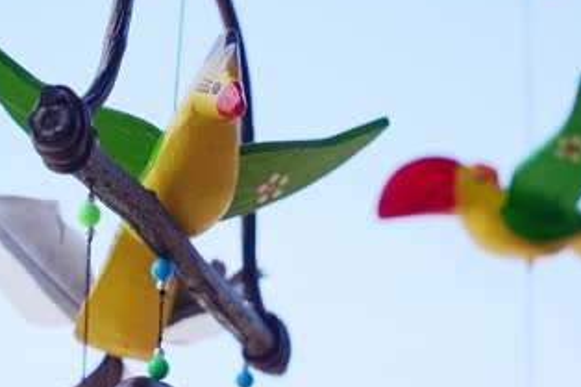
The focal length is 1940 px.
est. distance the yellow bird body @ (187, 202) to the wooden branch perch @ (150, 223) = 1.8 cm
measured distance the green wing @ (106, 121) to the wooden bird figurine @ (178, 176) = 5.6 cm
the wooden bird figurine @ (178, 176) depth value = 74.0 cm
